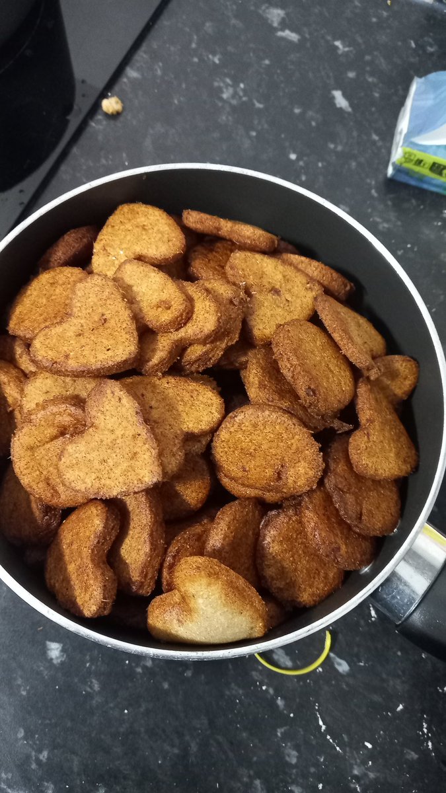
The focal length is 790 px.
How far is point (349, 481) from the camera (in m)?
0.405
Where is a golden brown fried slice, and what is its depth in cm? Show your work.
Pixel: (207, 606)
Edge pixels: (148, 606), (264, 606)
Span in the image = 264 − 148 = 116 px
Actual span ≈ 5.3 cm
Distance from the camera = focal length × actual span / span in the image = 790 × 5.3 / 116 = 36.1 cm
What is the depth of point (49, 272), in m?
0.422
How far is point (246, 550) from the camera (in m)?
0.394
